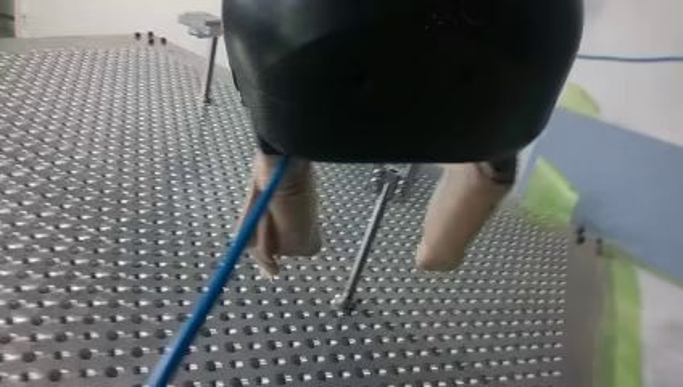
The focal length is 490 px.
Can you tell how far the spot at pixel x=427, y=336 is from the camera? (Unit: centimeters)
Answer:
39.2 cm
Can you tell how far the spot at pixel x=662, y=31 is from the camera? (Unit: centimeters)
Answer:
104.6 cm
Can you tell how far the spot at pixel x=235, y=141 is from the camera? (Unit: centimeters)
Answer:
59.9 cm
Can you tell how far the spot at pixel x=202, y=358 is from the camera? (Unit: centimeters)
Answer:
31.0 cm
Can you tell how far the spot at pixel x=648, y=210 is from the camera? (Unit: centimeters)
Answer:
80.2 cm
